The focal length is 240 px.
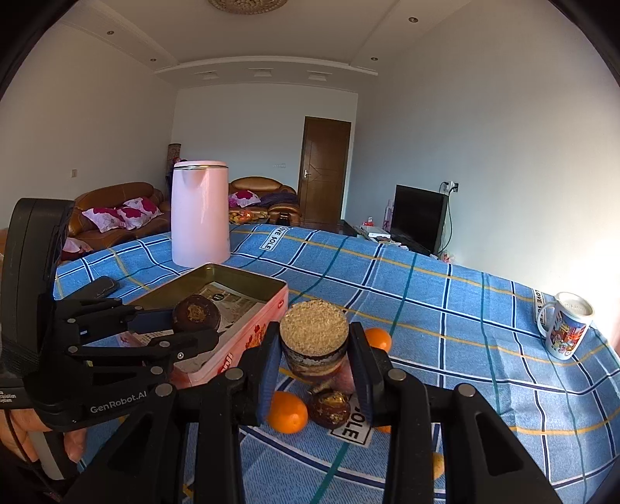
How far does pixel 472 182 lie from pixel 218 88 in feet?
14.680

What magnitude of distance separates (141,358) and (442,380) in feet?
0.934

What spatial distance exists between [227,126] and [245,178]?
113.5 centimetres

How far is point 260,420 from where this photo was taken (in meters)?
0.062

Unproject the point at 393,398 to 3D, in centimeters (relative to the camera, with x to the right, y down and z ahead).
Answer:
(2.6, 4.2, 6.5)

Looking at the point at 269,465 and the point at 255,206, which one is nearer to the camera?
the point at 269,465

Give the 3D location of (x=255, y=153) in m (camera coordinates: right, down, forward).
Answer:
(-1.050, -2.073, 3.906)

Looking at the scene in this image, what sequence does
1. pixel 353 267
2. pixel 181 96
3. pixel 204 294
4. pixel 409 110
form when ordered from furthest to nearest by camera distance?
1. pixel 181 96
2. pixel 409 110
3. pixel 353 267
4. pixel 204 294

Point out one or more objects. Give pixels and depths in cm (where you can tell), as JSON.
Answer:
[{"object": "small dark fruit", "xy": [329, 406], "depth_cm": 17.3}, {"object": "printed mug", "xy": [565, 330]}]

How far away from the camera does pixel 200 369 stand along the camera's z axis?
163 mm

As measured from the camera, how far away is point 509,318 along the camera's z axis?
326 mm

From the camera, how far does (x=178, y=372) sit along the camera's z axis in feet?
0.518

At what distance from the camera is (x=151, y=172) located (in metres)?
3.154

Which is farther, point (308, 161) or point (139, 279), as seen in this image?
point (308, 161)

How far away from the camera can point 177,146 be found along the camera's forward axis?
353.4 cm

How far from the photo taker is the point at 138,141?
259.5 cm

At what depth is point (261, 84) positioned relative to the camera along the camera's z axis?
11.168 feet

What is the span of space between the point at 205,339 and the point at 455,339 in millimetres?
327
